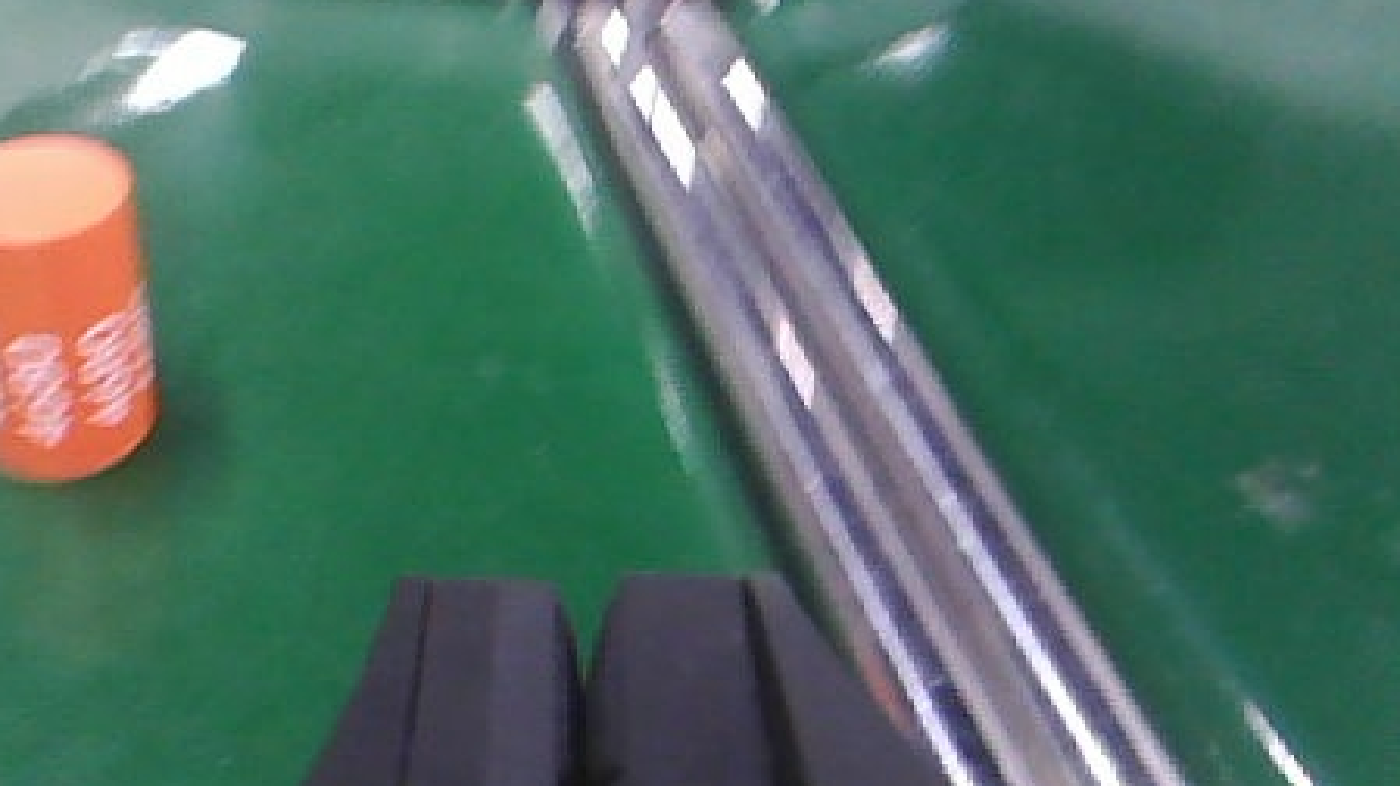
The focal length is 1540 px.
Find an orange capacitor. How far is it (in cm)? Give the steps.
Position in the image: (35, 219)
Edges: (27, 139), (67, 480)
Apparent size = sqrt((67 - 27)^2 + (480 - 139)^2) = 343 px
Actual size ≈ 9.0 cm
Distance from the camera = focal length * actual size / apparent size = 1540 * 9.0 / 343 = 40.4 cm
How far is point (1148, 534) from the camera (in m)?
0.427
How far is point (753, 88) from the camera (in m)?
0.606
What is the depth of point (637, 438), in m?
0.443
